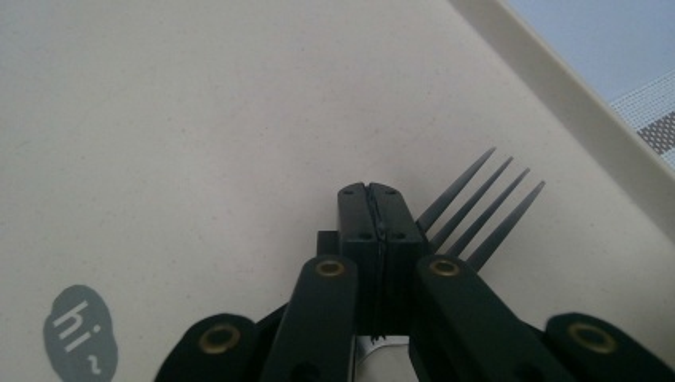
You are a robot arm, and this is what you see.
Range to the tray near <198, 120>? Measure in centimeters.
Answer: 12.9 cm.
How far into the scene is the dark fork near <484, 217>, counting from the camera? Measure in centimeters.
Answer: 11.6 cm.
What's the distance to the spot at <107, 204> from the camera position? Measure in centimeters.
Answer: 11.7 cm.
Let me know the depth of the spot at <586, 209>. Measure in centimeters.
Answer: 11.7 cm.
Which lies at a shorter distance from the camera: the spot at <400, 341> or the spot at <470, 96>?
Answer: The spot at <400, 341>.
How far is it from the dark fork near <484, 217> over to the spot at <518, 91>? Measure in centimeters.
Answer: 5.5 cm.
how much behind the spot at <83, 255> is the spot at <518, 91>
Measure in centimeters.
Answer: 2.4 cm.
Estimate how far from the lens the spot at <607, 85> is. Measure in centimeters.
Answer: 14.0 cm.
